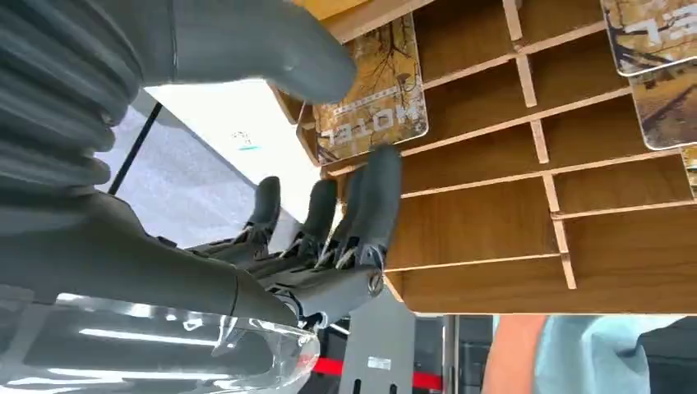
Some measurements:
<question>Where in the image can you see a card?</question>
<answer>[373, 98]</answer>
